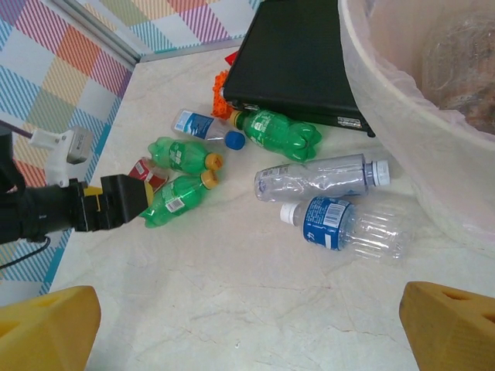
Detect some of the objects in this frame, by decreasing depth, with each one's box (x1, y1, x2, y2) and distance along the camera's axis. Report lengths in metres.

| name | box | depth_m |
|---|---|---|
| orange spiky object | [211, 70, 234, 120] | 0.573 |
| green plastic bottle | [148, 137, 223, 175] | 0.532 |
| clear plastic bottle | [172, 110, 246, 151] | 0.523 |
| green plastic bottle | [141, 170, 218, 228] | 0.512 |
| black laptop | [223, 0, 374, 136] | 0.469 |
| green plastic bottle | [230, 111, 322, 162] | 0.453 |
| clear plastic bottle | [254, 155, 391, 203] | 0.391 |
| clear plastic bottle | [281, 196, 412, 260] | 0.387 |
| white trash bin | [339, 0, 495, 251] | 0.127 |

